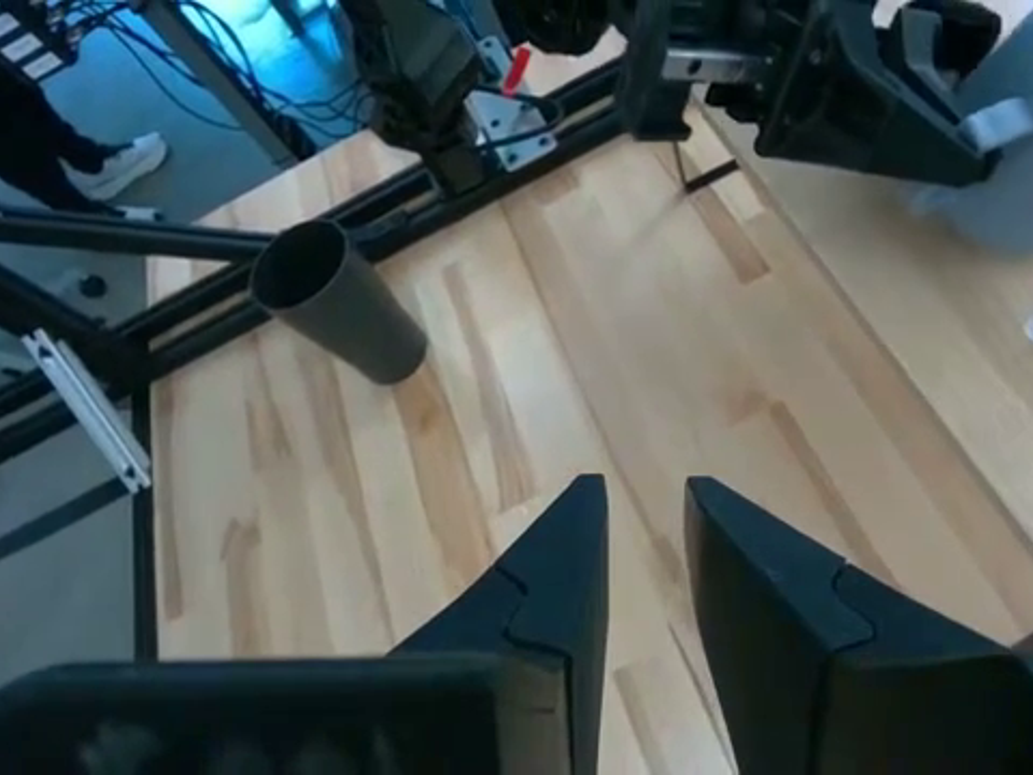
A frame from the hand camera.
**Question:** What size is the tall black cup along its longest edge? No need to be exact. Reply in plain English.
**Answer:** From one end to the other, the tall black cup is roughly 5 in.

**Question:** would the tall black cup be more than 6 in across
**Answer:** no

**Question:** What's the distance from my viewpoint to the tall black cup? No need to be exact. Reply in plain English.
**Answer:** The distance between the camera and the tall black cup comes out to 20 in.

